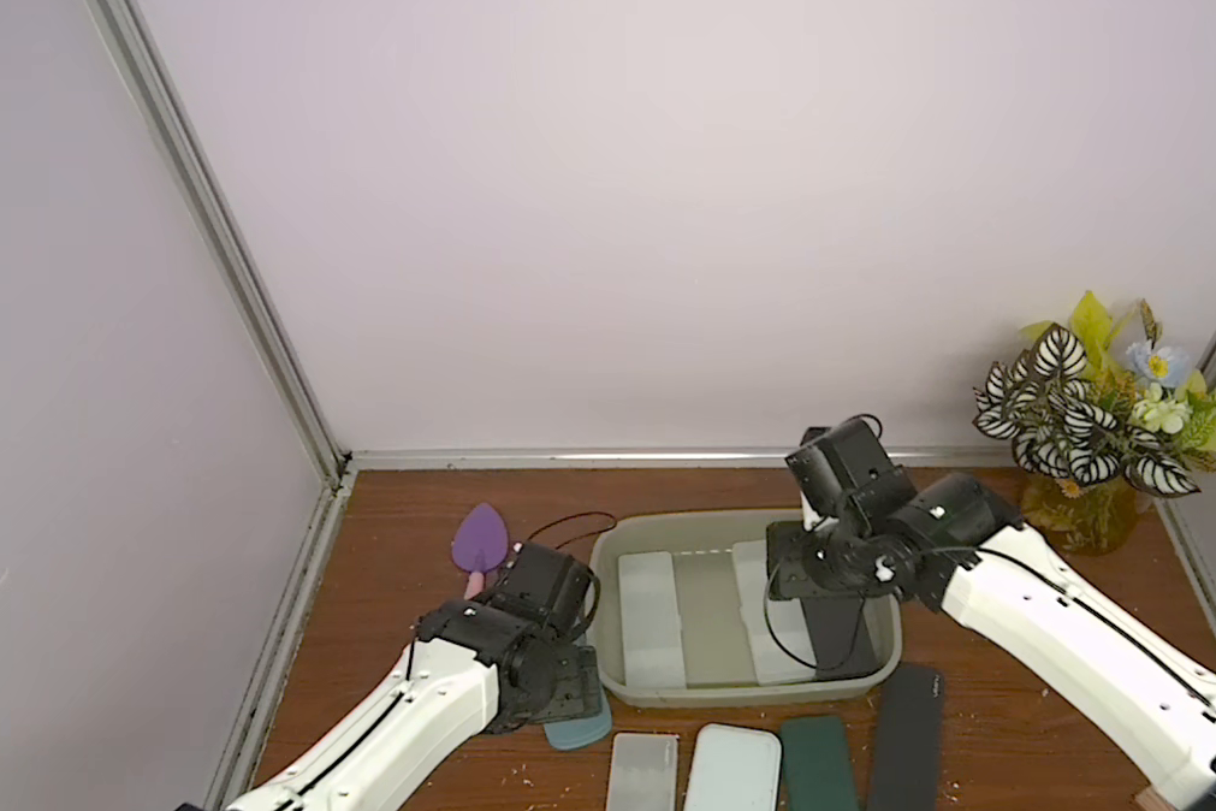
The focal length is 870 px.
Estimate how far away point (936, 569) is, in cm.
55.2
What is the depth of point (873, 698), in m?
0.99
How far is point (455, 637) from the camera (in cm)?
60.1
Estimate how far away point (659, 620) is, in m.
1.04
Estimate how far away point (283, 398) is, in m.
1.14
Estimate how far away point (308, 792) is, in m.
0.47
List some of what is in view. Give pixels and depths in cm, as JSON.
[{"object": "dark green pencil case", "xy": [823, 785], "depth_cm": 90.2}, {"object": "pale blue white pencil case", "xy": [731, 800], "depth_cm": 88.8}]
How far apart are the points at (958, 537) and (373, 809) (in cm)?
38.7
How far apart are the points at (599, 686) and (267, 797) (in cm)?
37.6
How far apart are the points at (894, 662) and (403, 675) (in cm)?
56.3
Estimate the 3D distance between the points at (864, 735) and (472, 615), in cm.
50.9
